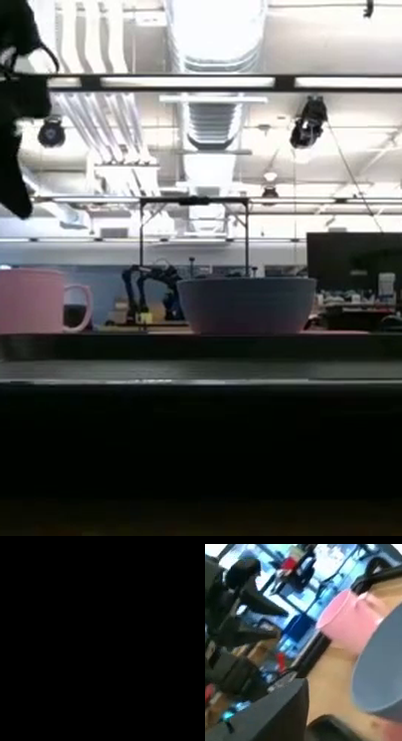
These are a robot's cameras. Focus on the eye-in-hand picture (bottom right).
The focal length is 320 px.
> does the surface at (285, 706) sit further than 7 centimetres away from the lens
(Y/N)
Y
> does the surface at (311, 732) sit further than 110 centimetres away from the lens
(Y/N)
N
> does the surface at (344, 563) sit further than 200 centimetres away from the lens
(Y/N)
Y
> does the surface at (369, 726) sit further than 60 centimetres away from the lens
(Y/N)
N
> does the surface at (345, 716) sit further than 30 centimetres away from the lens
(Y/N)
Y
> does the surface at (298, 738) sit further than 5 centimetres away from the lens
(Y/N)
Y
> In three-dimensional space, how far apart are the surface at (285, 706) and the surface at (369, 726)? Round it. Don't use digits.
thirty-four centimetres
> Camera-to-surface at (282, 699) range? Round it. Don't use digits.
nine centimetres
